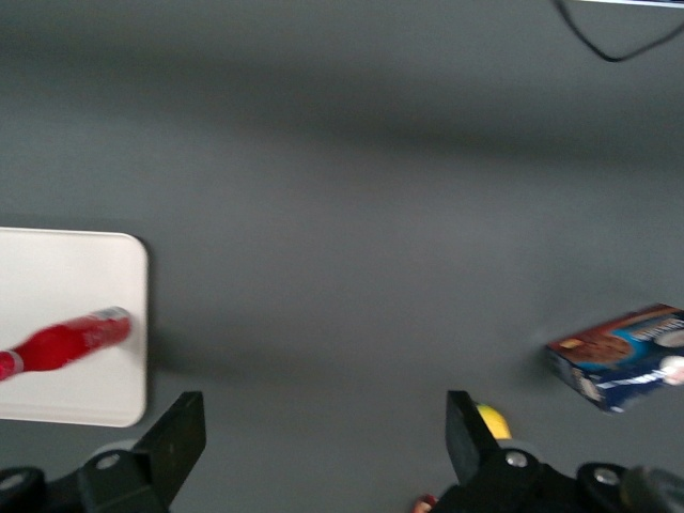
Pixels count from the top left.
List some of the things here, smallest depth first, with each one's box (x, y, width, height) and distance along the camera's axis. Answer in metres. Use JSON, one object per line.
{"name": "red bottle", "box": [0, 307, 131, 73], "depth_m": 0.420}
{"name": "blue snack box", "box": [546, 304, 138, 109], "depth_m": 0.436}
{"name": "white tray", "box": [0, 228, 147, 198], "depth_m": 0.557}

